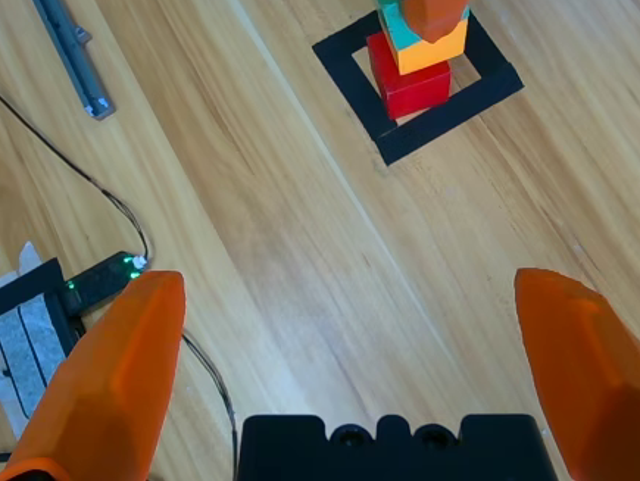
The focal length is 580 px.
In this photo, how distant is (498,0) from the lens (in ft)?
1.268

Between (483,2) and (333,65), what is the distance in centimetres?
10.9

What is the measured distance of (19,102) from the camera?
0.432m

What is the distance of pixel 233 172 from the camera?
1.294 ft

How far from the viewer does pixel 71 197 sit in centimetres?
41.0

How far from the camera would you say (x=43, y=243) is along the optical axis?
1.337ft

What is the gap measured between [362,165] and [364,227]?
0.041m

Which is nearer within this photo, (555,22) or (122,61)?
(555,22)

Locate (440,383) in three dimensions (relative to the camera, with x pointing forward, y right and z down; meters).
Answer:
(0.348, 0.074, 0.087)

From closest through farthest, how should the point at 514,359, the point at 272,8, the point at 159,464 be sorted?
the point at 514,359 → the point at 159,464 → the point at 272,8

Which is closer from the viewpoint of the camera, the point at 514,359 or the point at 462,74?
the point at 514,359

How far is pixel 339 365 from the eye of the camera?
35.9 centimetres

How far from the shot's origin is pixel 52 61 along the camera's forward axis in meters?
0.433

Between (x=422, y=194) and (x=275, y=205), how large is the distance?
0.317ft

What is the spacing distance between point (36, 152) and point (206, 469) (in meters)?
0.256

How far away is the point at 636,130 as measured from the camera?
356 mm

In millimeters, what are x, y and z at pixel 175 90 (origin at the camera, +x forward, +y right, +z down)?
(413, -102, -106)
